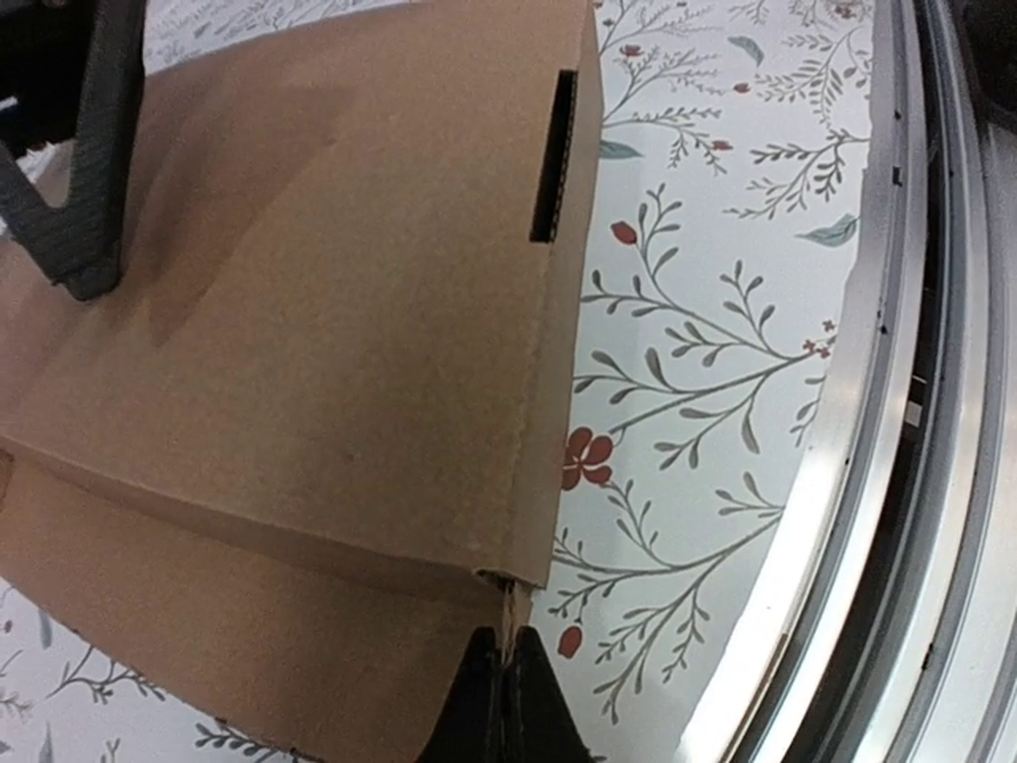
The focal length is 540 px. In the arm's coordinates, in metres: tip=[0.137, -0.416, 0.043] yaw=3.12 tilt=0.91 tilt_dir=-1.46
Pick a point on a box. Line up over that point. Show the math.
Box: at (280, 472)
Spot straight below the gripper: (505, 653)
Gap right in the image ~ -0.036 m
Gap up in the image ~ 0.030 m
Image right, in the arm's axes = (cos(yaw), sin(yaw)) = (cos(3.12), sin(3.12)) = (-1.000, 0.022)
Image up, in the arm's axes = (-sin(yaw), cos(yaw)) = (-0.022, -1.000)
Move = gap right * image right + gap up * image up = -0.036 * (-1.000, 0.022) + 0.030 * (-0.022, -1.000) = (0.035, -0.031) m
Target = tip + move = (0.137, -0.416) + (0.035, -0.031) = (0.172, -0.447) m
Distance to move = sqrt(0.035**2 + (-0.031)**2) = 0.047 m
Lined up before moving (within 0.02 m)? 0.047 >= 0.02, so no
